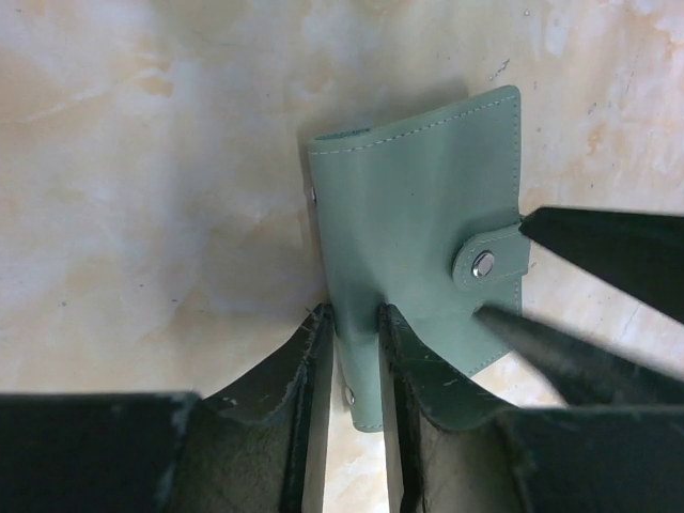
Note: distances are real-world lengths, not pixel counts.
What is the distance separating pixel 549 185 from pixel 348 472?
0.479 feet

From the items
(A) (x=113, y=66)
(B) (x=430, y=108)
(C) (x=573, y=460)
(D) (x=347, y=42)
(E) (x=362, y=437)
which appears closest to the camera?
(C) (x=573, y=460)

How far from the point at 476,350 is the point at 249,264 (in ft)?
0.314

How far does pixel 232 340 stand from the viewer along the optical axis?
138 millimetres

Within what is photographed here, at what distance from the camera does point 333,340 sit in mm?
154

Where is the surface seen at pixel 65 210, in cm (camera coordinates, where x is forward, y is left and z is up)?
(10.6, 6.3, 1.1)

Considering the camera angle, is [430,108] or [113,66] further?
[430,108]

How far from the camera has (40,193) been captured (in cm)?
10.2

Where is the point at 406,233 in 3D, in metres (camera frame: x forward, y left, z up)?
(0.142, -0.020, 0.007)

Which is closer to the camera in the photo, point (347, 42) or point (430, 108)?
point (347, 42)

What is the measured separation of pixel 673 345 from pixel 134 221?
0.373m

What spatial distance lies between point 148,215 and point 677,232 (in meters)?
0.132

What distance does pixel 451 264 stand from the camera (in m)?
0.154

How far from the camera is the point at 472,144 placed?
0.141 m

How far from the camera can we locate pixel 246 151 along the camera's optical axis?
123 millimetres

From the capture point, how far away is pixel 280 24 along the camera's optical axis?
0.384 feet

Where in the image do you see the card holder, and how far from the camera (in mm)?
(407, 234), 142 mm

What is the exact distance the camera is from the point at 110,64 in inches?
3.99
